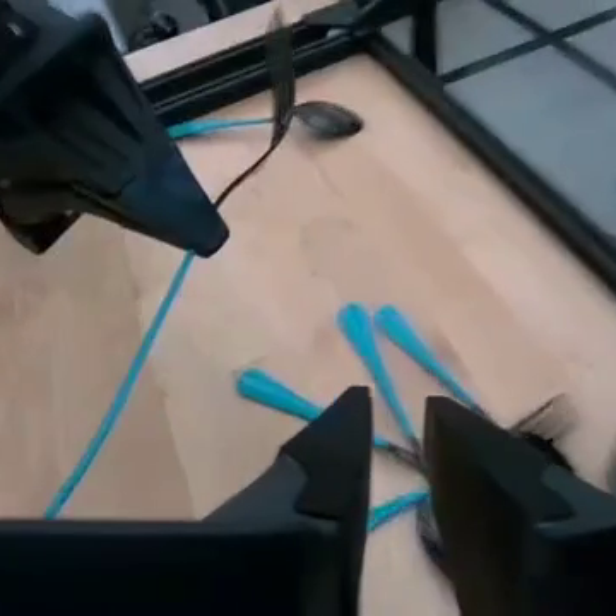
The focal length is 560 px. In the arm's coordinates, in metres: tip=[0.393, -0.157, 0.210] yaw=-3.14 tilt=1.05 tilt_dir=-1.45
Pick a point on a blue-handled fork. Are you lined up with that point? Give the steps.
Blue-handled fork: pixel (168, 298)
Going straight down, the gripper lands at: (457, 614)
Offset right in the picture ≈ -0.193 m
Offset up in the picture ≈ 0.217 m
Picture right, in the arm's axes = (cos(yaw), sin(yaw)) = (cos(-3.14), sin(-3.14)) = (-1.000, -0.002)
Picture up, in the arm's axes = (-sin(yaw), cos(yaw)) = (0.002, -1.000)
Move = offset right × picture right + offset up × picture up = -0.193 × (-1.000, -0.002) + 0.217 × (0.002, -1.000) = (0.193, -0.217) m
Goal = tip + move = (0.393, -0.157) + (0.193, -0.217) = (0.586, -0.374) m
Distance to move = √(0.193² + (-0.217)²) = 0.290 m
Lined up (within 0.02 m)? 0.290 ≥ 0.02, so no
